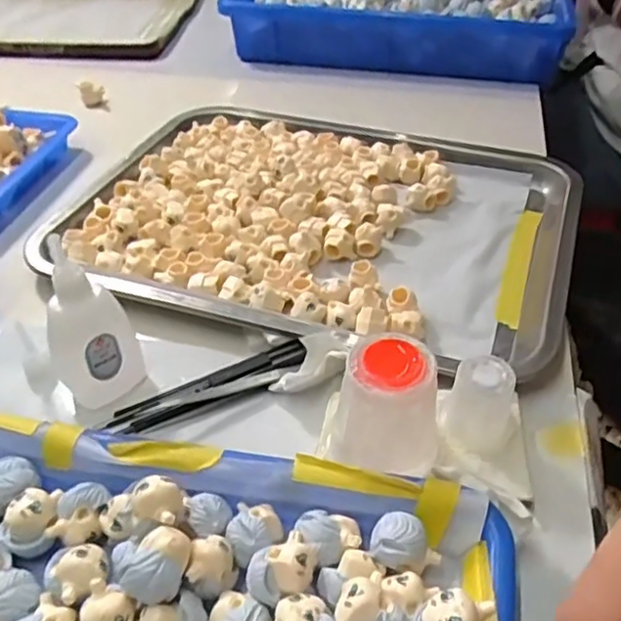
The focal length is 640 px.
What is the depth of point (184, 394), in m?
0.344
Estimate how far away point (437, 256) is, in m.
0.455
